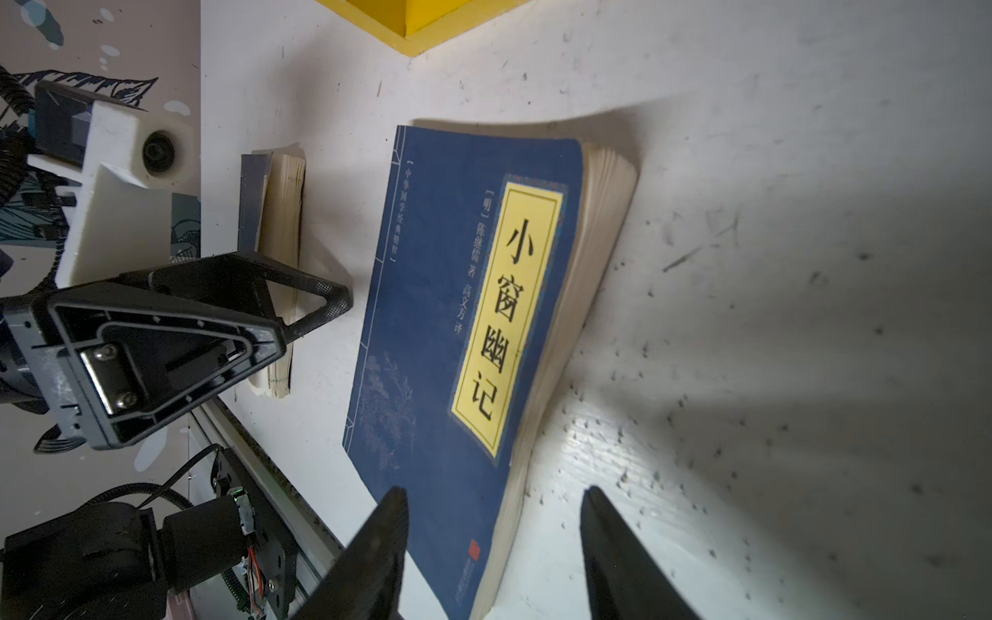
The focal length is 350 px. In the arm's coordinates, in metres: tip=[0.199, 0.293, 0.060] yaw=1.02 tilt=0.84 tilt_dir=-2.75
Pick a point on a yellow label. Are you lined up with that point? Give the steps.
Yellow label: pixel (528, 214)
Going straight down, the gripper lands at: (576, 447)
Gap right in the picture ≈ -0.006 m
Gap up in the picture ≈ 0.078 m
Picture right, in the arm's axes = (cos(yaw), sin(yaw)) = (cos(1.02), sin(1.02)) = (0.523, 0.852)
Picture up, in the arm's axes = (-sin(yaw), cos(yaw)) = (-0.852, 0.523)
Move = gap right × picture right + gap up × picture up = -0.006 × (0.523, 0.852) + 0.078 × (-0.852, 0.523) = (-0.070, 0.036) m
New position = tip + move = (0.199, 0.293) + (-0.070, 0.036) = (0.129, 0.329) m
Distance to move = √((-0.070)² + 0.036²) = 0.079 m
Lined up (within 0.02 m)? 0.079 ≥ 0.02, so no
